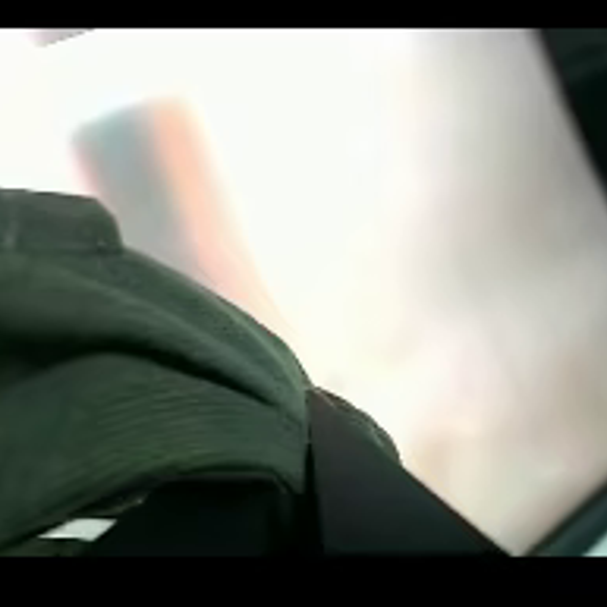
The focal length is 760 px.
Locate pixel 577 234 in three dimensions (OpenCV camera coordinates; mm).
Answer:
(176, -45, 494)

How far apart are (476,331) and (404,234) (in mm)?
74

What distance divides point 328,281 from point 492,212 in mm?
121

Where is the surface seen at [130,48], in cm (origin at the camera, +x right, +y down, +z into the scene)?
(-9.0, -13.3, 38.9)

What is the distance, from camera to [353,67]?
0.44 metres

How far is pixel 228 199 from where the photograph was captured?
403 millimetres

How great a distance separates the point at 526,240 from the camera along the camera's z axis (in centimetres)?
47.9

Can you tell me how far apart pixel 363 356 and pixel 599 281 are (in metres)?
0.18

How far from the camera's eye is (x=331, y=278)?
42.3cm

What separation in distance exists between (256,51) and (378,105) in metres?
0.08

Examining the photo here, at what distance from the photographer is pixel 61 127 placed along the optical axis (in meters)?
0.37

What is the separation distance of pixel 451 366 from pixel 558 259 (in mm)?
106

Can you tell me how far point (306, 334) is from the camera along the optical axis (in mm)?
413

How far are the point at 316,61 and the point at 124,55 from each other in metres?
0.11

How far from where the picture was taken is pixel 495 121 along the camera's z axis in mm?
477

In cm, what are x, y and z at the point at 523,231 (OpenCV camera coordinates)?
(13.8, -4.5, 47.8)

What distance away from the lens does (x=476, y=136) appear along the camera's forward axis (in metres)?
0.47

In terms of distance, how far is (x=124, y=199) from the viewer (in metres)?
0.38
